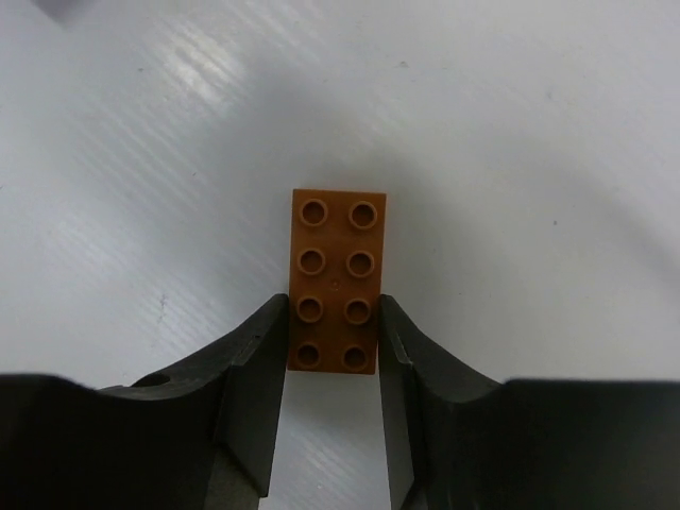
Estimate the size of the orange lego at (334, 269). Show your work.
Real size ≈ 6.0 cm
Opposite edges: (329, 371), (339, 191)
Size in the image = √((339 - 329)² + (371 - 191)²) = 180 px
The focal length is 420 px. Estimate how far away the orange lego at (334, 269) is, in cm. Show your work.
Depth = focal length · real size / size in the image = 420 · 6.0 / 180 = 14.0 cm
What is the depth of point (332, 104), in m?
0.14
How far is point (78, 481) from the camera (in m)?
0.04
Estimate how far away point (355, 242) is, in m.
0.14
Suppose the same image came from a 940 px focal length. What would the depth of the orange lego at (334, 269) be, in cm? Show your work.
Depth = focal length · real size / size in the image = 940 · 6.0 / 180 = 31.3 cm
